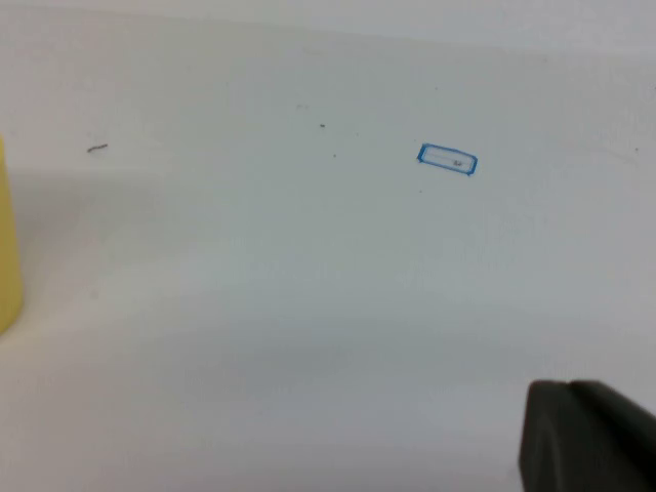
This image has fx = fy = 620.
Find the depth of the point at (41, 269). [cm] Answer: approx. 30.9 cm
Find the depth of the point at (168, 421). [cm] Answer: approx. 26.0 cm
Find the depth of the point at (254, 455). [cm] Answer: approx. 25.5 cm
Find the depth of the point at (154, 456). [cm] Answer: approx. 24.8 cm
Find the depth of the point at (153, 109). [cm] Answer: approx. 42.1 cm
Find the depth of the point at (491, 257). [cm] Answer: approx. 35.7 cm
